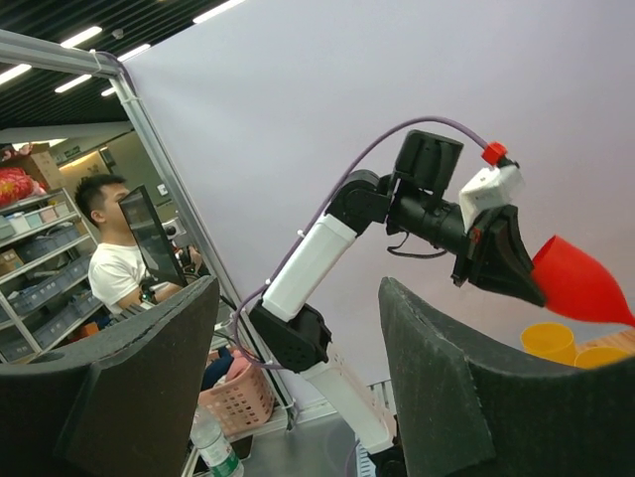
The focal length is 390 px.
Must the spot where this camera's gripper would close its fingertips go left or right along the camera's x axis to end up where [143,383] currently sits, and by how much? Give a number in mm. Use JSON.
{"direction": "left", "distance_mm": 31}

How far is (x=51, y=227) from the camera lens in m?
4.39

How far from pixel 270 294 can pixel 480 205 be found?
0.996ft

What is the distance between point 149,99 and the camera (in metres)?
0.79

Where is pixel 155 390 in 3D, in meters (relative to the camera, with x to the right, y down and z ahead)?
(-0.038, 0.036, 0.091)

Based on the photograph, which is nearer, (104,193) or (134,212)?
(134,212)

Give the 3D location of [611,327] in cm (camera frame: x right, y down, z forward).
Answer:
(67.0, 20.6, 86.1)

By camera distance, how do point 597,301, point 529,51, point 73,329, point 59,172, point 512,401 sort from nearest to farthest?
point 512,401 < point 597,301 < point 529,51 < point 73,329 < point 59,172

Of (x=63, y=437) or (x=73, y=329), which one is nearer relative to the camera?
(x=63, y=437)

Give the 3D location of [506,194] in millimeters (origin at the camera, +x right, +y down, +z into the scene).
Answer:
(190, -41, 381)

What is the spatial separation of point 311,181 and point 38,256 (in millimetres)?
4462

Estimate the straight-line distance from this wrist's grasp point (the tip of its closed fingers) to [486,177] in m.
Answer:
0.31

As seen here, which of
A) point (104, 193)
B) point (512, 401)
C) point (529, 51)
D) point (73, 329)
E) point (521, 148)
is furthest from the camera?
point (73, 329)

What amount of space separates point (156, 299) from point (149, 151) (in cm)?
74.6

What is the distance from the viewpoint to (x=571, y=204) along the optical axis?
2.705 feet

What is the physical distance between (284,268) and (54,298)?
4.58 metres

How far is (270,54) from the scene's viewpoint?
75.2cm

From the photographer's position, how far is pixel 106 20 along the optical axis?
2.93m

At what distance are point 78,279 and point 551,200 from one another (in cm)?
486.5

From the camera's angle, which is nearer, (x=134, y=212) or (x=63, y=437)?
(x=63, y=437)

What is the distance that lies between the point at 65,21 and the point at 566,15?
3.21 m

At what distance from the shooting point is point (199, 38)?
0.75 m

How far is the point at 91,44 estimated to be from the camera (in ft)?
10.37

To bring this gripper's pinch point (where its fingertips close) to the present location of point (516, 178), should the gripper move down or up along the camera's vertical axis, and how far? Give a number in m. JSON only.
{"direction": "up", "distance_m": 0.078}

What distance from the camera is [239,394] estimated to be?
0.97 metres

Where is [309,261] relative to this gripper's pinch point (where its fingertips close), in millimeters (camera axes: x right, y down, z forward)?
(-1, 16, 379)

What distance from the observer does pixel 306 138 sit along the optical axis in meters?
0.80
